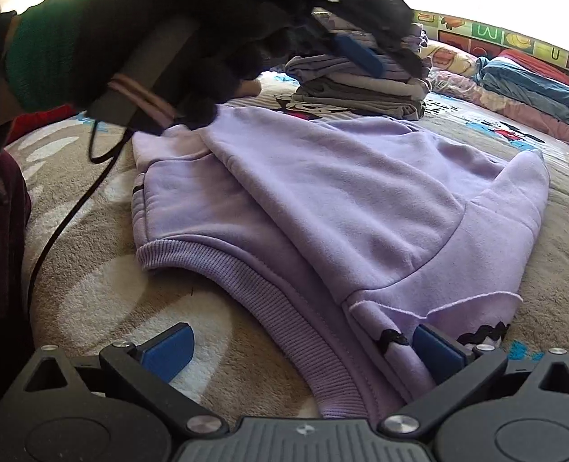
Depth check: which is nearer the camera, the spot at column 156, row 85 or the bed cover seen at column 95, row 304?
(A) the spot at column 156, row 85 (B) the bed cover seen at column 95, row 304
Answer: A
Let me know the depth of the spot at column 230, row 199.
(A) 40cm (B) 23cm
Answer: B
Estimate the camera's range to the spot at column 428, row 247.
(A) 35cm (B) 25cm (C) 17cm (D) 50cm
Answer: C
camera to the spot at column 201, row 198 distance pls
(A) 60cm (B) 23cm (C) 98cm (D) 37cm
Answer: B
How far off is the spot at column 90, row 222 from whoever took this picture?
(A) 23cm (B) 47cm
Answer: A
